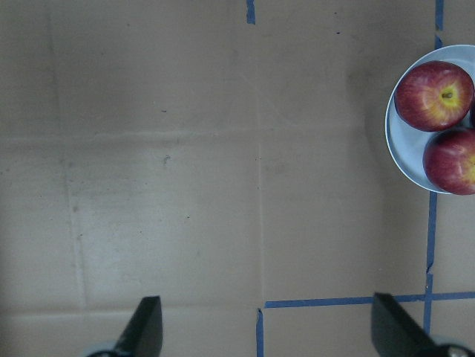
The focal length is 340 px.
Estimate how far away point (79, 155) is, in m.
0.446
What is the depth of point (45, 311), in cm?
47.6
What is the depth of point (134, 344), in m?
0.111
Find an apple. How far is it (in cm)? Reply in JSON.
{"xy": [434, 94], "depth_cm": 36.9}
